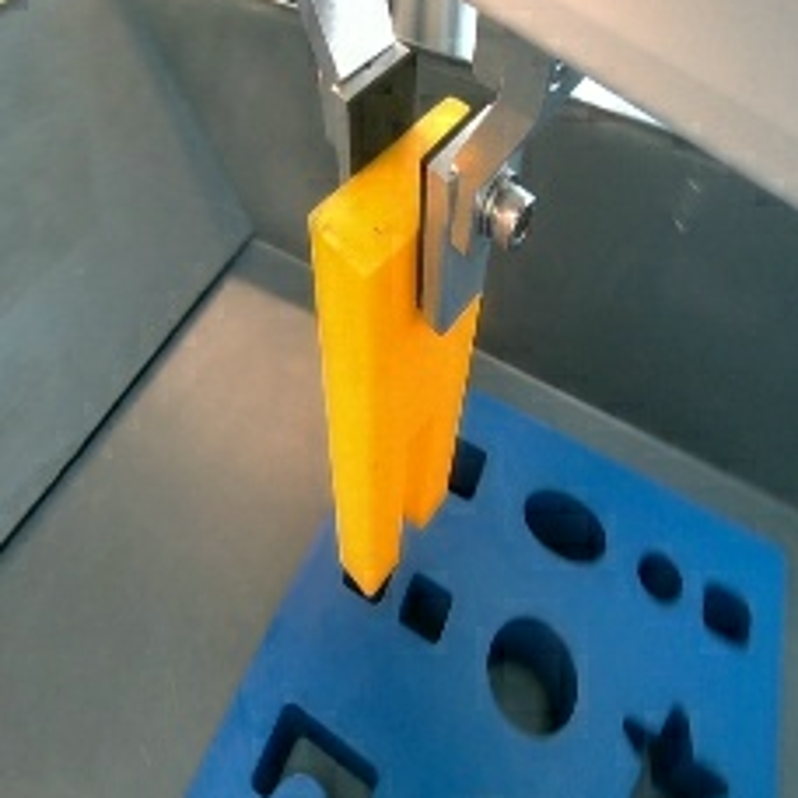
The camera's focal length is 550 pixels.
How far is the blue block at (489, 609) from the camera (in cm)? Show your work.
True span ≈ 25.5 cm
Opposite edges: (281, 609), (782, 609)
Span in the image = 782 - 281 = 501 px
Depth = focal length · true span / span in the image = 550 · 25.5 / 501 = 28.0 cm
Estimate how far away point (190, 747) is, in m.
0.29
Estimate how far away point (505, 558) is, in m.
0.29
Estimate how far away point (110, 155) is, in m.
0.42
